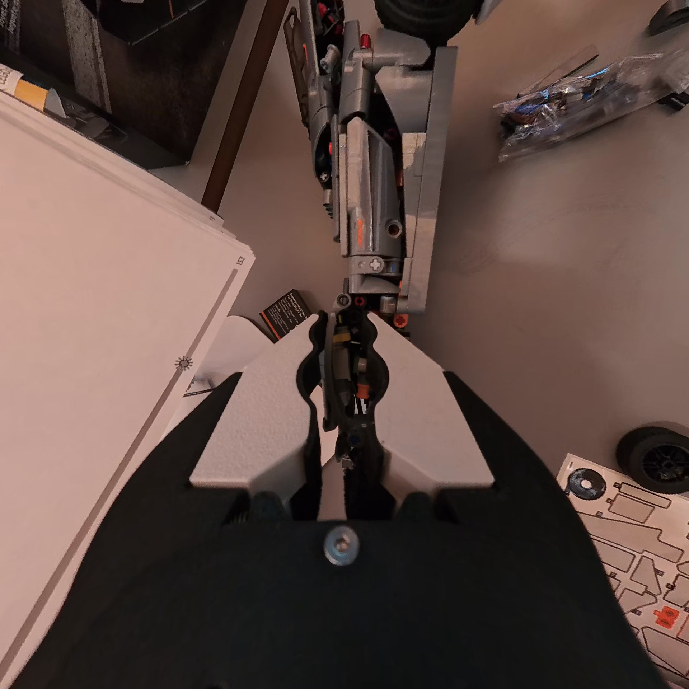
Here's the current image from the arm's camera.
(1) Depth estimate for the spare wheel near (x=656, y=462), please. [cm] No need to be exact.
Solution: 20
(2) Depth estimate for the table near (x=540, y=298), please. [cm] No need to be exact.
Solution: 21
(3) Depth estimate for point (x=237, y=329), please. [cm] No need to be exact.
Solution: 28
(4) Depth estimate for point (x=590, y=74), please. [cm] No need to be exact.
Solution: 18
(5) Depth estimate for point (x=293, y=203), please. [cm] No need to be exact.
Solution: 26
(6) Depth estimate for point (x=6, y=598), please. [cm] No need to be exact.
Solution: 8
